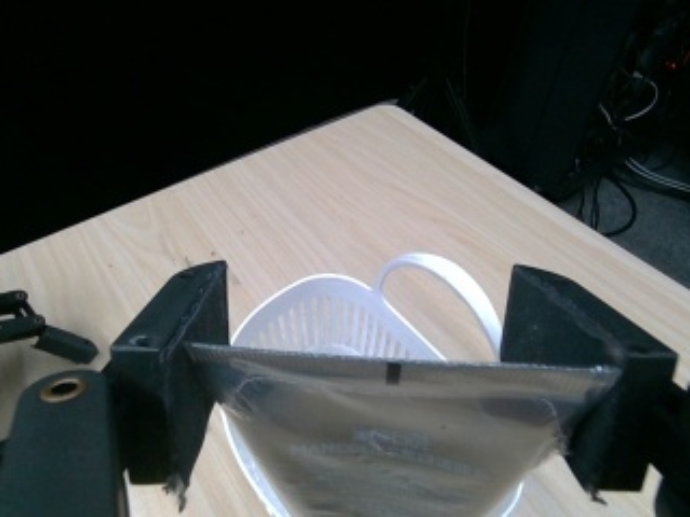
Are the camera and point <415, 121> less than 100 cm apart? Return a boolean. True
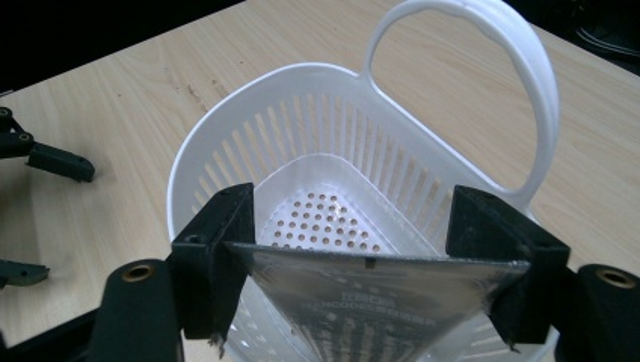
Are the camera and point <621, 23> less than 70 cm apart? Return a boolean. False
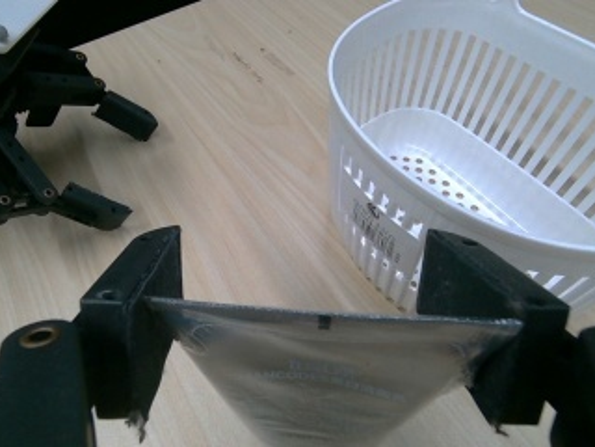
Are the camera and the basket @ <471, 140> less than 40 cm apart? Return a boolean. True
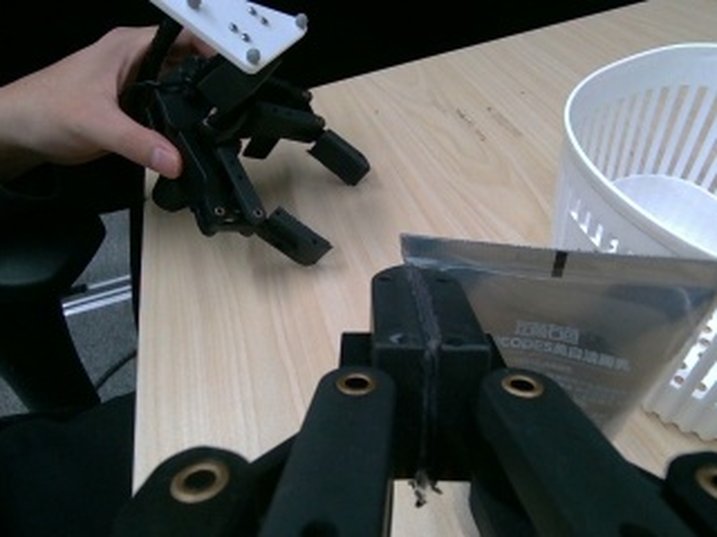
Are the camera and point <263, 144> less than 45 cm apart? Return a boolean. True
